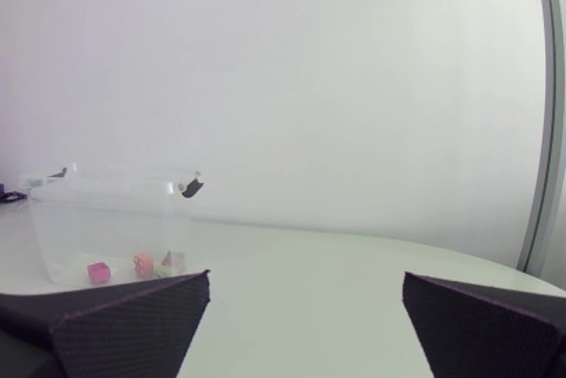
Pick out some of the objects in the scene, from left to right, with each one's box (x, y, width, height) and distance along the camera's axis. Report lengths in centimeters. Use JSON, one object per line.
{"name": "clear plastic bin", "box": [29, 165, 169, 123], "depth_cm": 36.3}
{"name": "small pink toy", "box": [87, 262, 24, 23], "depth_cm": 38.7}
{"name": "small pink toy", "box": [133, 253, 22, 25], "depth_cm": 39.4}

